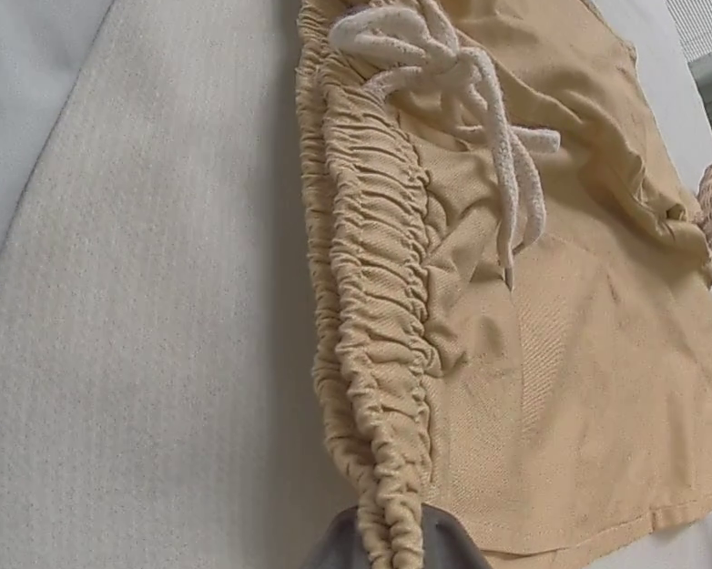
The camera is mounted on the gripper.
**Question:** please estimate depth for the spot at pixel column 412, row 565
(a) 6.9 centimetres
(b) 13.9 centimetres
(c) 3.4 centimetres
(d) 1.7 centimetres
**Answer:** a

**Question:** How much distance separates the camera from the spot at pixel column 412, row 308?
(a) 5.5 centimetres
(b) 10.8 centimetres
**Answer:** b

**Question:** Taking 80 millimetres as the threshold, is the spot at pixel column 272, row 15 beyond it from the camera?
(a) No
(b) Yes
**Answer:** b

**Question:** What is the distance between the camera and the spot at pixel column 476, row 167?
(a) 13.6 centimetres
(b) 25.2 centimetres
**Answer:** a

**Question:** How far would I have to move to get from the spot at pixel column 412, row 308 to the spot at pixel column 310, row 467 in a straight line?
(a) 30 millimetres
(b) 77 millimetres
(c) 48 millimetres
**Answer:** c

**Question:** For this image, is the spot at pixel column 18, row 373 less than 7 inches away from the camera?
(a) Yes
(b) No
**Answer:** a

